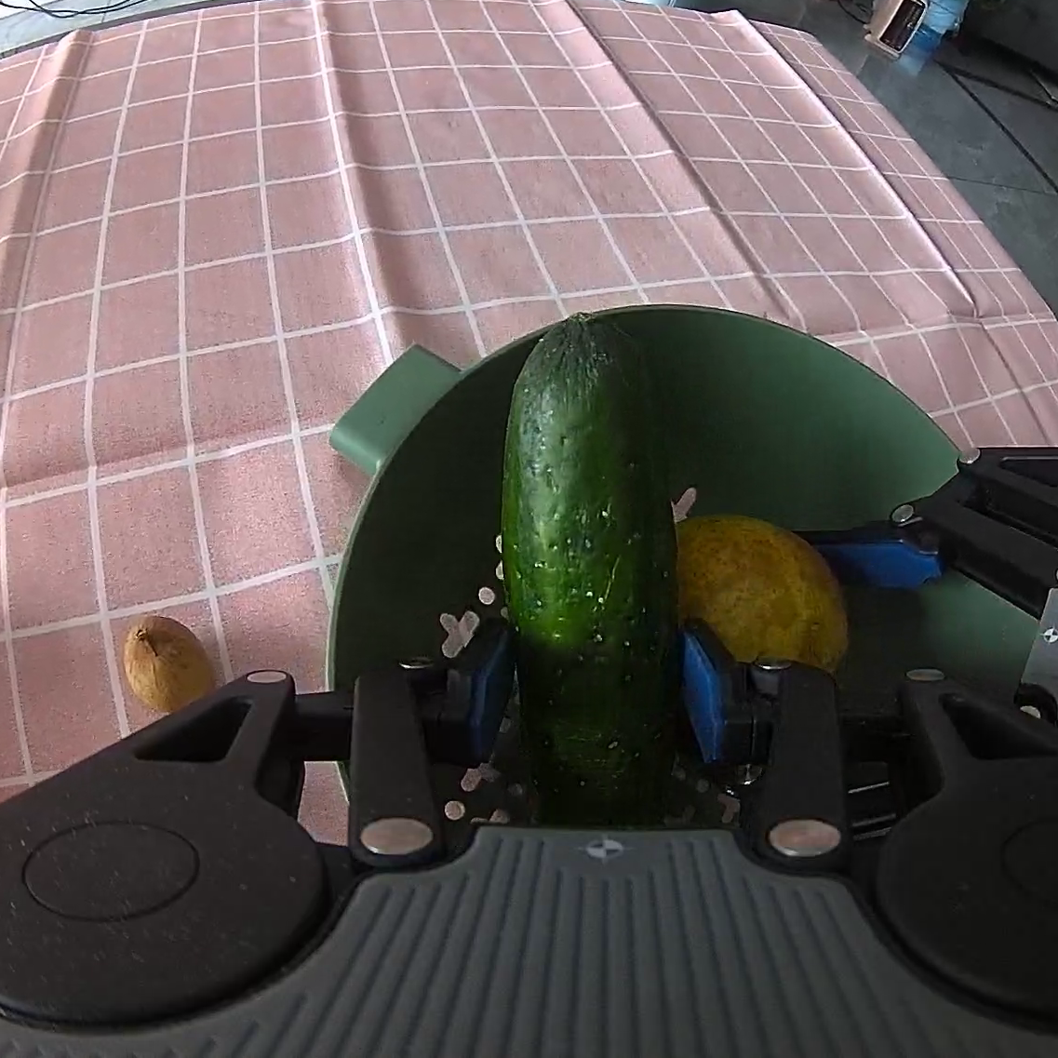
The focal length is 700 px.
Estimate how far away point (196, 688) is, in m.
0.163
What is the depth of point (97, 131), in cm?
25.6
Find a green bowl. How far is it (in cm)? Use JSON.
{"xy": [786, 408], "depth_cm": 21.2}
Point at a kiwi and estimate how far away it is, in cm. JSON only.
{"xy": [167, 663], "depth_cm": 15.6}
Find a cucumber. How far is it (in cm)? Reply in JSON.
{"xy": [586, 538], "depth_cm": 12.6}
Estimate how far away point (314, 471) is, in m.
0.215
